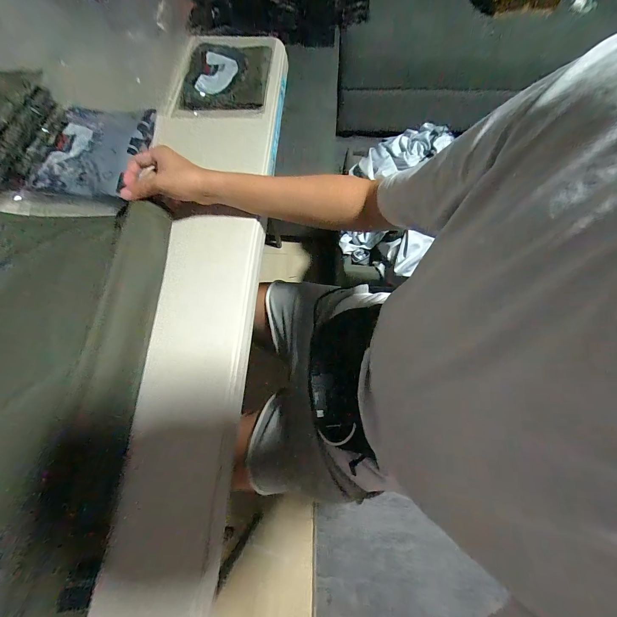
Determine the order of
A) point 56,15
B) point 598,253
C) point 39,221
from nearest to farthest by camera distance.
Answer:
point 598,253 < point 39,221 < point 56,15

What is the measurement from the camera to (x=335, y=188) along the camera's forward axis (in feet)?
1.443

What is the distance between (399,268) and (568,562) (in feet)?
2.433

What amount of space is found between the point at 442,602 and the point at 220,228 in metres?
1.203

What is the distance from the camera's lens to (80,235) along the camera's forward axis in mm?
468

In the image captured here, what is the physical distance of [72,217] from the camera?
1.544 feet

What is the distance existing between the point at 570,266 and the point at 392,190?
9.25 inches

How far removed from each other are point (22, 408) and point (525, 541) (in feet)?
1.871

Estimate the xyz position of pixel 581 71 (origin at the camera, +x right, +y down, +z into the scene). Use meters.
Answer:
(0.190, -0.165, 0.196)

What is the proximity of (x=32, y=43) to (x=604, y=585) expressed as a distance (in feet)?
4.104

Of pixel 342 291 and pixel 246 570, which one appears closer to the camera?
pixel 342 291

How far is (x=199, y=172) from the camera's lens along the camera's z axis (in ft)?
1.369

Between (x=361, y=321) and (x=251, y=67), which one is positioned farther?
(x=251, y=67)

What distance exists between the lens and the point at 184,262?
0.450 metres

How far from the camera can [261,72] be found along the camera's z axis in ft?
1.866

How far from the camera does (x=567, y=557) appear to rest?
17.5 centimetres

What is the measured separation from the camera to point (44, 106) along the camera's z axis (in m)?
0.514

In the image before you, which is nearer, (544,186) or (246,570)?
(544,186)

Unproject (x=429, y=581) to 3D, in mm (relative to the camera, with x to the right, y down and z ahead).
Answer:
(368, 831, 860)

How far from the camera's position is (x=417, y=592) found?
850 millimetres

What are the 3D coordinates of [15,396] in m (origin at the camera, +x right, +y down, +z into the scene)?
(-0.407, 0.122, 0.391)

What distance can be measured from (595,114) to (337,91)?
143.6 cm

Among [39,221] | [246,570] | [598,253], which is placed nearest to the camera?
[598,253]
